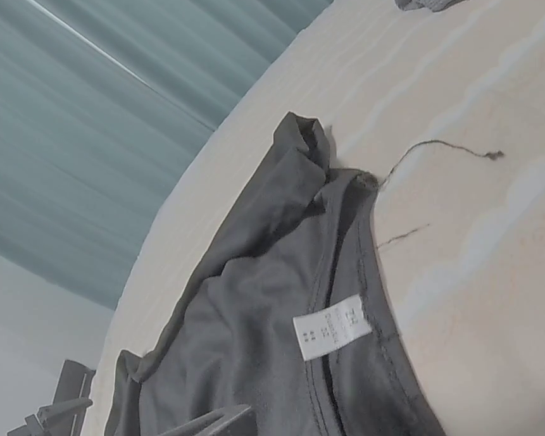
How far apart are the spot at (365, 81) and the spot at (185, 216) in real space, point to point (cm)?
52.6 cm.
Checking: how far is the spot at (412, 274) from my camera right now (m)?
0.124 m.
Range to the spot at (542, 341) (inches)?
2.6 in.
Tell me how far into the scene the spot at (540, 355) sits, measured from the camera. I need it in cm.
6.5 cm.
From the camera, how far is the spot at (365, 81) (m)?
0.282 m.
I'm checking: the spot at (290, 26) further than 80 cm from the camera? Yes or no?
Yes.
